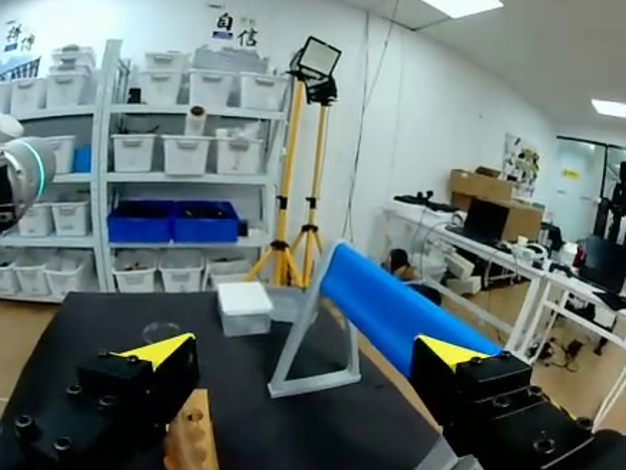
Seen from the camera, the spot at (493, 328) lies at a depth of 2.1 m.
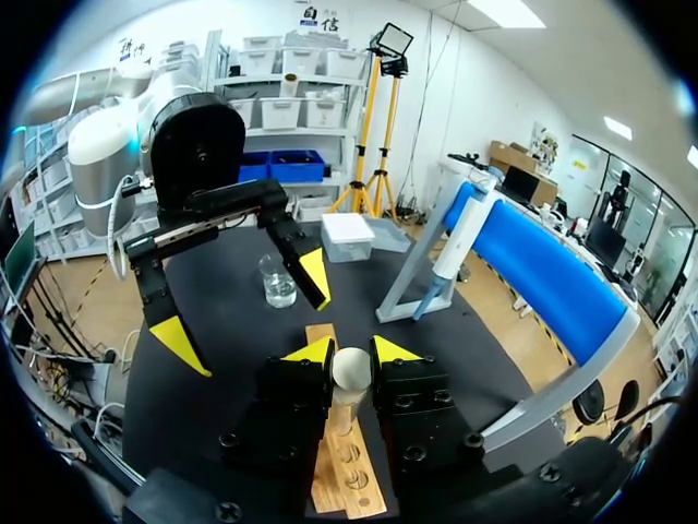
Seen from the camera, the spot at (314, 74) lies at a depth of 1.3 m.
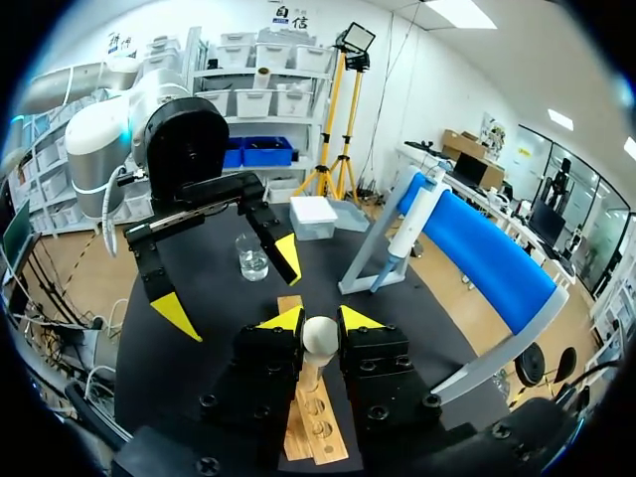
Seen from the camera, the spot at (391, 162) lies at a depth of 2.7 m.
